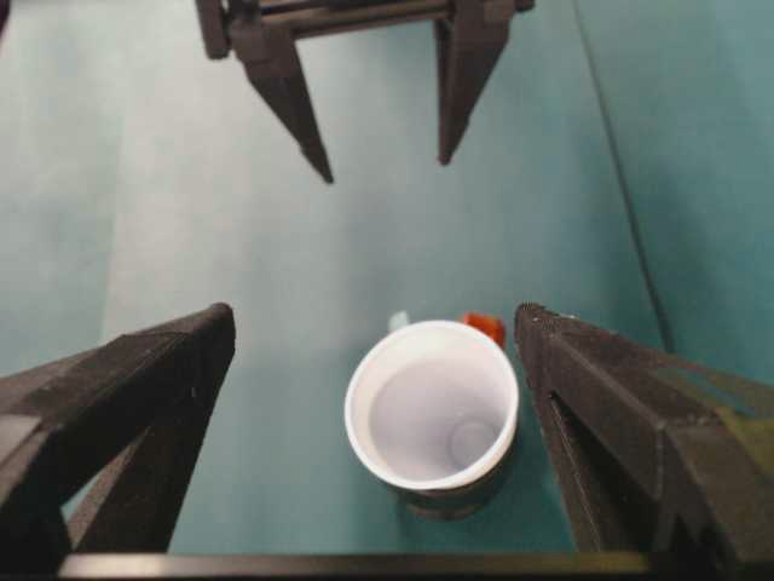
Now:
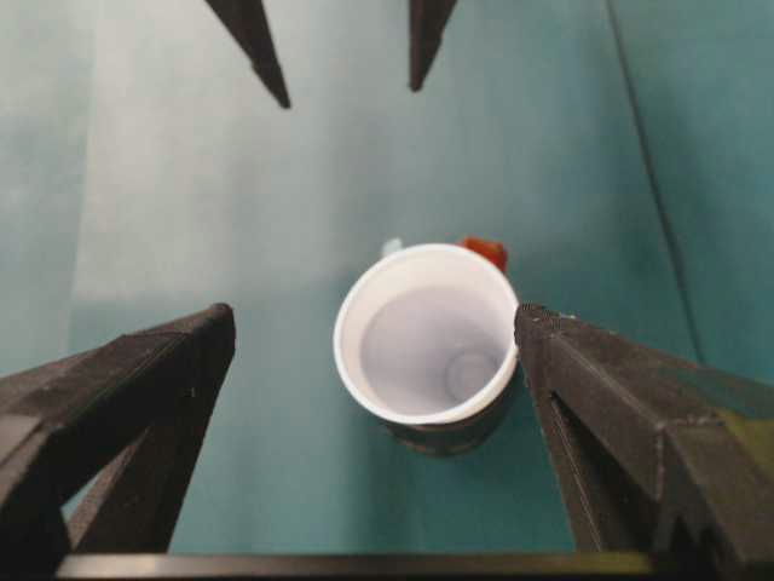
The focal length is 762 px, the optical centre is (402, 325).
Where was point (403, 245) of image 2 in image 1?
[410, 320]
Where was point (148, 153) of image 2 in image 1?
[170, 230]
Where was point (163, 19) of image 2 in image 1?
[186, 106]
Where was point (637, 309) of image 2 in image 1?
hidden
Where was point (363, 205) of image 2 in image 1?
[372, 280]
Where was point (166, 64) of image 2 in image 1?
[188, 148]
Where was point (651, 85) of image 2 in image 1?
[640, 169]
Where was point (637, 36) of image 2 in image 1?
[627, 125]
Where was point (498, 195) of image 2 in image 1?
[499, 272]
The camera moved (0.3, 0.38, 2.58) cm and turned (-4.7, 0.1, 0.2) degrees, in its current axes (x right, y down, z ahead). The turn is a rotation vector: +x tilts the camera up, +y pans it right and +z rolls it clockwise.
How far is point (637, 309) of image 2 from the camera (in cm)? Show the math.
In image 1: hidden, so can't triangulate
Depth by eye ≈ 40.7 cm
